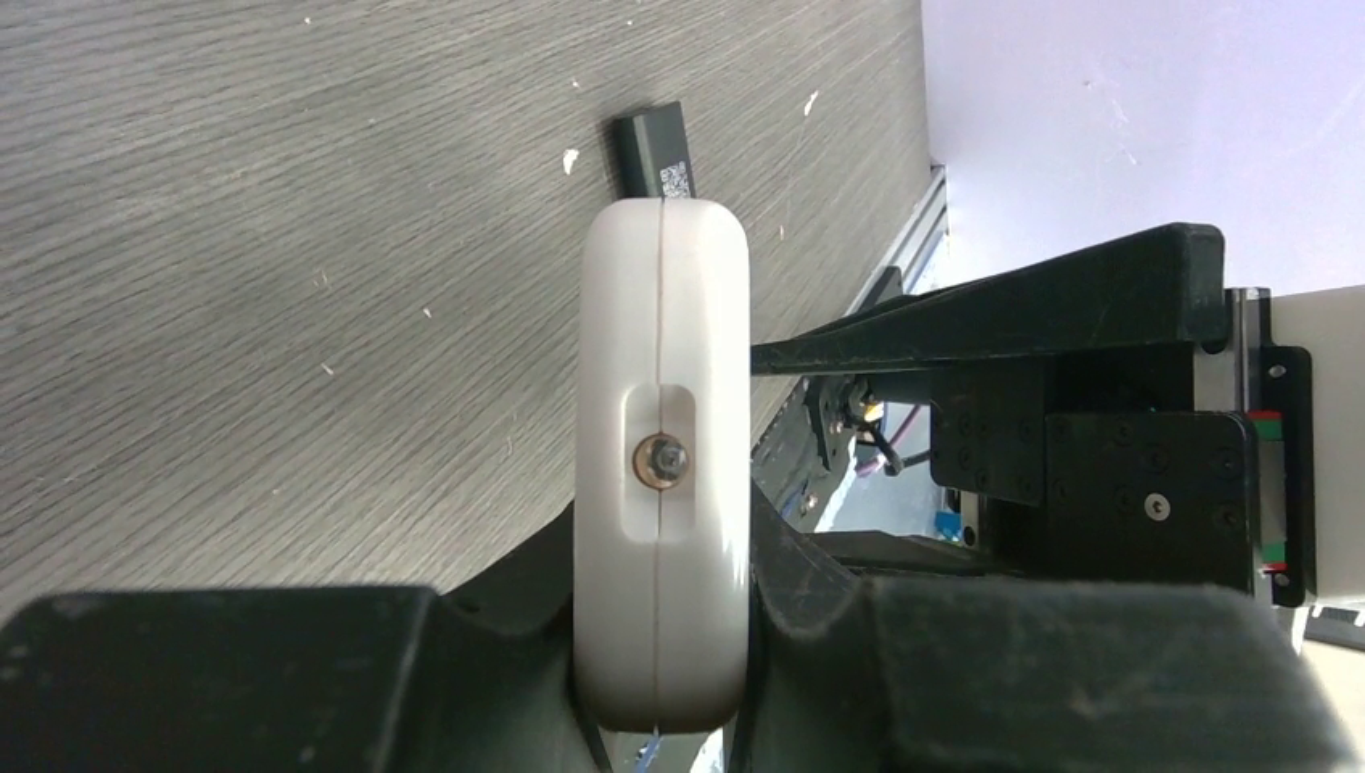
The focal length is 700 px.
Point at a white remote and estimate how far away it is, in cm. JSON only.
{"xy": [660, 475], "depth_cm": 7.2}
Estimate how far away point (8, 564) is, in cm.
13.1
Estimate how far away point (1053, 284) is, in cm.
14.7
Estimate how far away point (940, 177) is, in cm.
71.6
